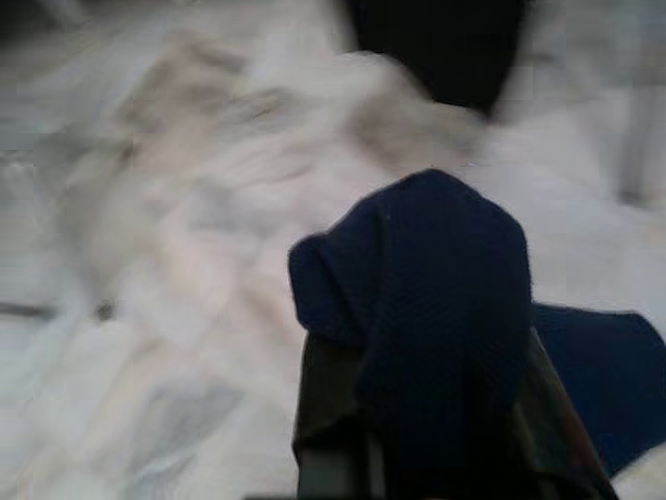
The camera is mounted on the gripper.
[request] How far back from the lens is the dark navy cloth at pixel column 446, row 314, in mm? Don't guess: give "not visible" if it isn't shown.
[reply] Maybe 58 millimetres.
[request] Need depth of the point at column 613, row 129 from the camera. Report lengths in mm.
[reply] 870 millimetres, roughly.
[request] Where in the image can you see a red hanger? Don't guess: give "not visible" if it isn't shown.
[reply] not visible
